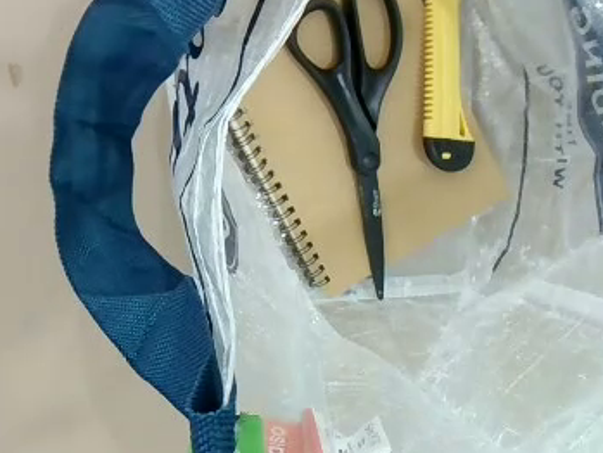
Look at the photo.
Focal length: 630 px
| the yellow box cutter at (441, 57) distance from lens | 36.3 centimeters |
| distance from camera to the tan spiral notebook at (427, 208) | 39.1 centimeters |
| distance from camera to the surface at (469, 234) | 41.3 centimeters |
| estimated depth of the surface at (256, 130) | 36.5 centimeters |
| camera range to the surface at (514, 49) | 39.3 centimeters |
| estimated depth of the surface at (427, 0) | 36.1 centimeters |
